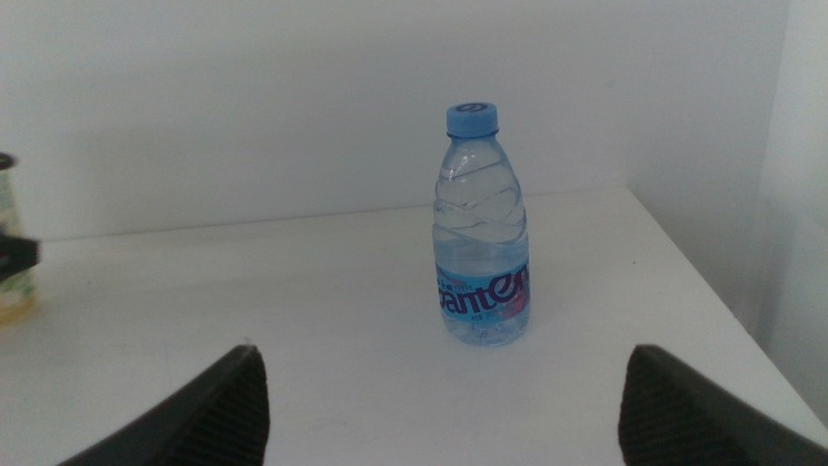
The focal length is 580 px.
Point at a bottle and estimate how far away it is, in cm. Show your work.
Location: (479, 232)
Endpoints: (467, 104), (490, 344)
Size in the image = √((490 − 467)² + (344 − 104)²) = 241 px
Actual size ≈ 16.3 cm
Depth = focal length × actual size ÷ size in the image = 580 × 16.3 ÷ 241 = 39.2 cm
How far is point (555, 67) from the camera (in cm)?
57.5
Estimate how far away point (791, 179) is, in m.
0.566
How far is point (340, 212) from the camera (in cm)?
65.9
